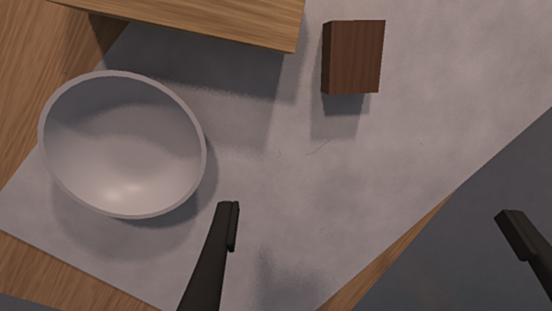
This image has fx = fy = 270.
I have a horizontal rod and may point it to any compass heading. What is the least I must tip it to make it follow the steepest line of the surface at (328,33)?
88°.
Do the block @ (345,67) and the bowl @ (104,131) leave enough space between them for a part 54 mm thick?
Yes.
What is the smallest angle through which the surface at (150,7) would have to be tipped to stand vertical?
90°.
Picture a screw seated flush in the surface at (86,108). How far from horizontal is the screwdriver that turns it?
48°.
